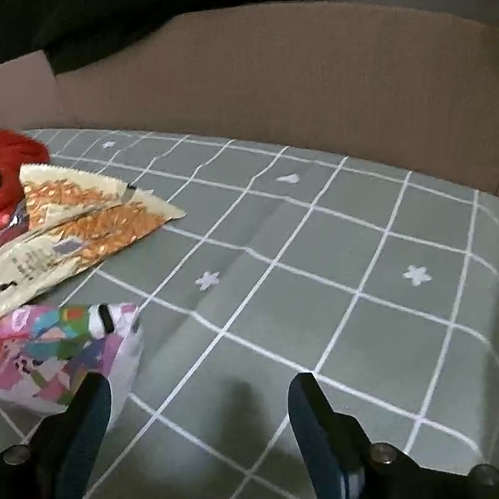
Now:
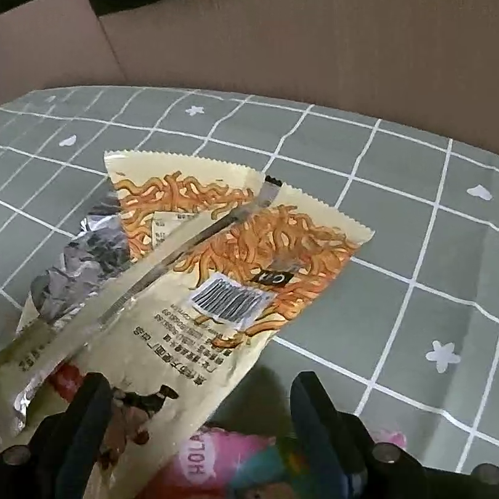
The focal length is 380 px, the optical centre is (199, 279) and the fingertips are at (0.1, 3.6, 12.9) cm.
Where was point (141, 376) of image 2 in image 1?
[4, 277]
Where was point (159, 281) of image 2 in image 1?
[37, 238]
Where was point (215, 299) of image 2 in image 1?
[64, 247]
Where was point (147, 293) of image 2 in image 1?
[28, 243]
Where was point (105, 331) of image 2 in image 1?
out of view
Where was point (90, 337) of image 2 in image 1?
out of view
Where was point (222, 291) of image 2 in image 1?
[71, 244]
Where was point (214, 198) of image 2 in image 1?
[91, 199]
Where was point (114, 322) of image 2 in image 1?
[4, 257]
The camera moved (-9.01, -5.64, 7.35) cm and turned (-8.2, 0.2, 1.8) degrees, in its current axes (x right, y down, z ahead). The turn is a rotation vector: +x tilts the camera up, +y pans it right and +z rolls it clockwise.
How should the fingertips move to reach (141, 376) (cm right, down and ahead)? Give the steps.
In image 1: (4, 277)
Lens distortion: significant, but it mostly cancels in the depth
With the camera's turn undone = (4, 277) rotated by (8.2, -0.2, -1.8) degrees = (0, 228)
Disparity in y = 228 - 376 = -148 px
Pixels from centre = 228 - 279 = -51 px
Depth = (focal length * move down - pixels from centre * move ahead) / disparity = (380 * (-5.64) - (-51) * 7.35) / (-148) = (-2143.2 - (-374.85)) / (-148) = -1768.35 / (-148) = 11.9 cm
Right of the camera = (x - centre x) * depth / focal length = (141 - 199) * 11.9 / 380 = -1.8 cm
Down from the camera = (y - centre y) * depth / focal length = (376 - 279) * 11.9 / 380 = 3.0 cm
Offset = (right, down, depth) - fingertips = (-1.8, 3.0, 11.9) - (0.1, 3.6, 12.9) = (-1.9, -0.6, -1.0) cm
Would the fingertips close on that exact spot? yes
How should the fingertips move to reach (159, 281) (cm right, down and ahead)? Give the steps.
In image 1: (37, 238)
Lens distortion: too large to triangulate
Estimated depth ~ 15.3 cm
Right of the camera = (x - centre x) * depth / focal length = (159 - 199) * 15.3 / 380 = -1.6 cm
Down from the camera = (y - centre y) * depth / focal length = (281 - 279) * 15.3 / 380 = 0.1 cm
Offset = (right, down, depth) - fingertips = (-1.6, 0.1, 15.3) - (0.1, 3.6, 12.9) = (-1.7, -3.5, 2.4) cm
Would the fingertips close on that exact spot? no
